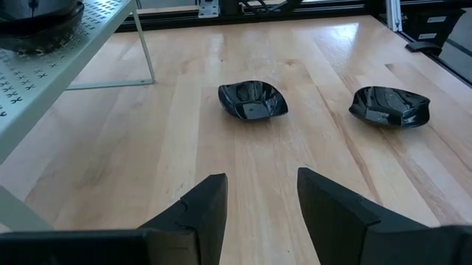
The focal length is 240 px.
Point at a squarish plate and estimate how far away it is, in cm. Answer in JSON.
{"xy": [251, 99], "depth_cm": 34.4}
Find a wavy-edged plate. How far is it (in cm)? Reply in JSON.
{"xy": [389, 105], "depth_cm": 30.5}
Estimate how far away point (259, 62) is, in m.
0.46
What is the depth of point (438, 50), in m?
0.45
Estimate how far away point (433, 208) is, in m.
0.23
